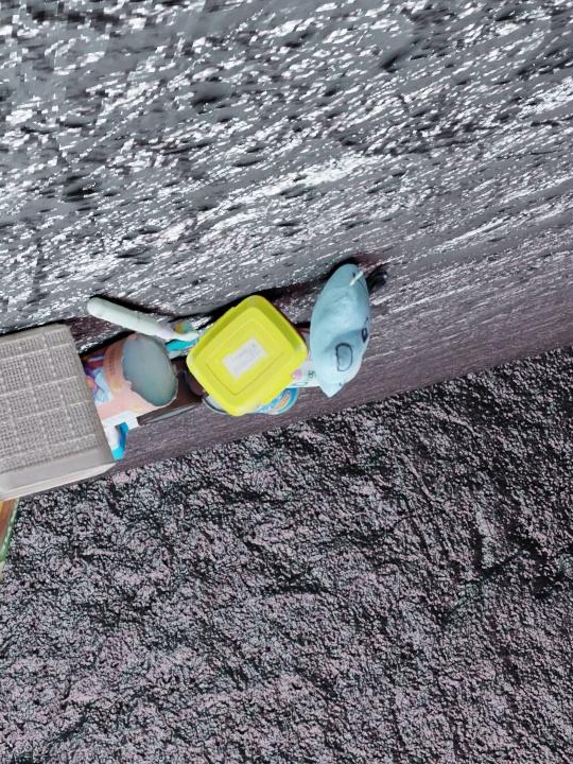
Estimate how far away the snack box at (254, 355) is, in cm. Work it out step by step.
Edges: (205, 391), (290, 322)
Actual size ≈ 9.5 cm
Apparent size = √((290 − 205)² + (391 − 322)²) = 109 px
Focal length ≈ 970 px
Distance = focal length × actual size / apparent size = 970 × 9.5 / 109 = 84.5 cm
